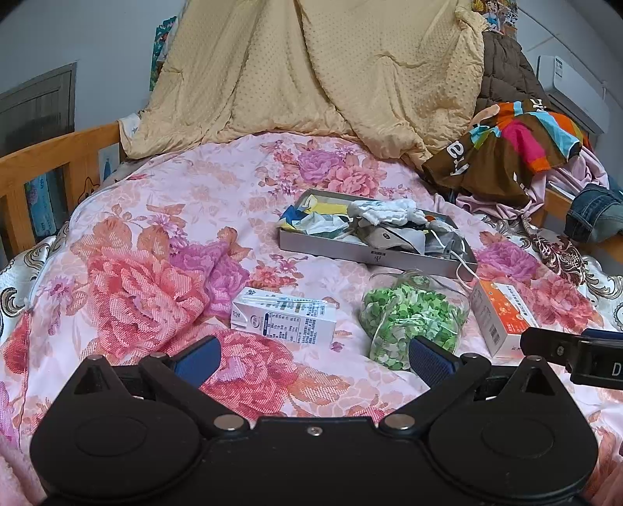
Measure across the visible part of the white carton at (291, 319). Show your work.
Physical size ≈ 11.2 cm
Endpoints: (231, 308), (335, 327)
Size in the image = √((335 - 231)² + (327 - 308)²) = 106 px
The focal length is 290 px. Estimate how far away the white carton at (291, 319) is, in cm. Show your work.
Depth = focal length · physical size / size in the image = 290 · 11.2 / 106 = 30.6 cm
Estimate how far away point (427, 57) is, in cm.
83.2
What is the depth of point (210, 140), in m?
0.721
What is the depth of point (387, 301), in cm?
34.2
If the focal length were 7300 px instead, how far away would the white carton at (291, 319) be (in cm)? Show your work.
Depth = focal length · physical size / size in the image = 7300 · 11.2 / 106 = 771.3 cm
